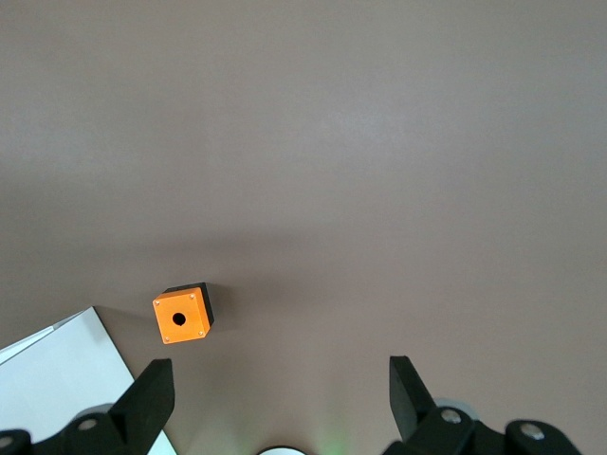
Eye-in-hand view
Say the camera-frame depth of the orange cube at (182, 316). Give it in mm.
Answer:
605 millimetres
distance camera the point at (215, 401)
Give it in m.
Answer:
0.688 metres
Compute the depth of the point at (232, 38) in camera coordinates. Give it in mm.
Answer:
582 millimetres
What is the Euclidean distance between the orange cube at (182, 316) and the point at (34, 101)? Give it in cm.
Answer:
43.2 centimetres
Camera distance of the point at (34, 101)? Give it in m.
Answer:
0.602 metres
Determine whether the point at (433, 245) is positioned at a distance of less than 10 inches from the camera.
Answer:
no
